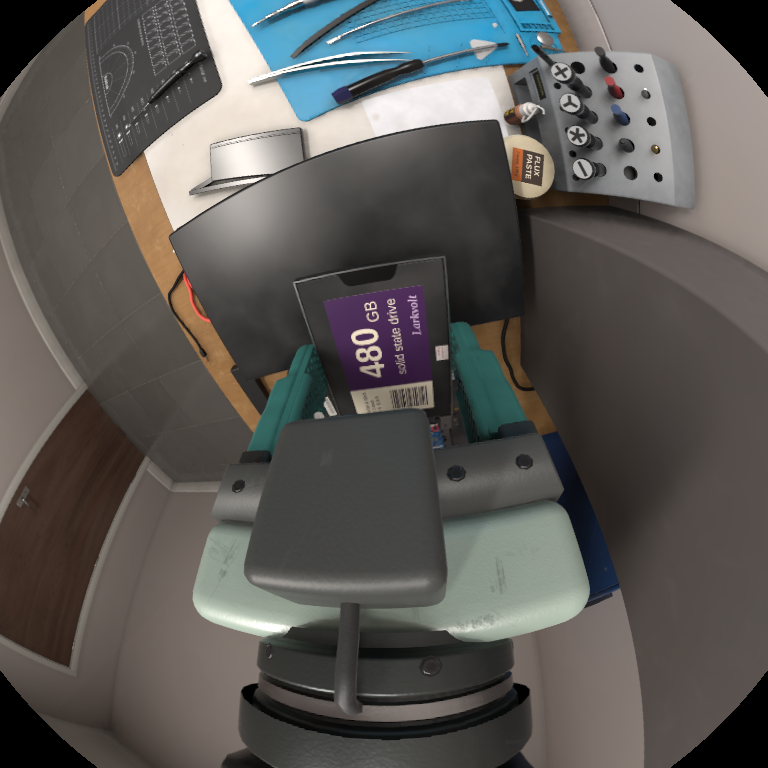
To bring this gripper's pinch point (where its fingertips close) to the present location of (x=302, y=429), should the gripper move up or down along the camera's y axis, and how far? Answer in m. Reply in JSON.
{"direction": "down", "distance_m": 0.026}

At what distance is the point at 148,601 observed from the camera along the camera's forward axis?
3.809 ft

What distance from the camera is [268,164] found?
0.675 feet

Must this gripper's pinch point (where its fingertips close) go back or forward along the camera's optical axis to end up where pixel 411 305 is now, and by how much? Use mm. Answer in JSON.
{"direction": "back", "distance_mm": 22}

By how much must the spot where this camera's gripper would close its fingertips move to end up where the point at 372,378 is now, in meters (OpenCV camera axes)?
(-0.007, 0.013, 0.006)

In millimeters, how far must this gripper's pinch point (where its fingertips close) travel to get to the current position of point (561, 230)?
165

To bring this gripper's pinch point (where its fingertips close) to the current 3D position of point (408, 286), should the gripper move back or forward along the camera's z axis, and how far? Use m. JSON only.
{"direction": "back", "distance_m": 0.029}

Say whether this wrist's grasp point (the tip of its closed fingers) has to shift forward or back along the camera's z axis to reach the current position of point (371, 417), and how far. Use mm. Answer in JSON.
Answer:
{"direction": "back", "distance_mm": 101}

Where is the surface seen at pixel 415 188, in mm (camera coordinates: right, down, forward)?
(17, -106, 131)

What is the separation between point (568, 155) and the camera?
0.148 meters

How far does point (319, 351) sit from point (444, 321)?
0.067 metres

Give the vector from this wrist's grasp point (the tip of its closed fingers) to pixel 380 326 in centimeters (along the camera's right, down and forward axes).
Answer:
(-0.2, -1.2, -1.5)

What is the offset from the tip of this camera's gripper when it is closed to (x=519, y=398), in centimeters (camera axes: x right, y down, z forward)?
(20.6, 3.8, 24.9)

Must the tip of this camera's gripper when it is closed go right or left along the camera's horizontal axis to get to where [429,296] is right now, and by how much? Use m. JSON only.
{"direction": "right", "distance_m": 0.021}

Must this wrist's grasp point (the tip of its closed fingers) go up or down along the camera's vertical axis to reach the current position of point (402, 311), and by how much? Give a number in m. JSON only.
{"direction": "up", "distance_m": 0.019}

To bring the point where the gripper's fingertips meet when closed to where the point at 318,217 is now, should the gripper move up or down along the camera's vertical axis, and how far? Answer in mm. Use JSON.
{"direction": "up", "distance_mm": 77}

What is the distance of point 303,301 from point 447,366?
0.084m

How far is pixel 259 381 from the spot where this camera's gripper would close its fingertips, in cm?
28.2

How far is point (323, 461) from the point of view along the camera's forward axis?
0.162 ft

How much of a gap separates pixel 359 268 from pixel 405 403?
0.282 ft
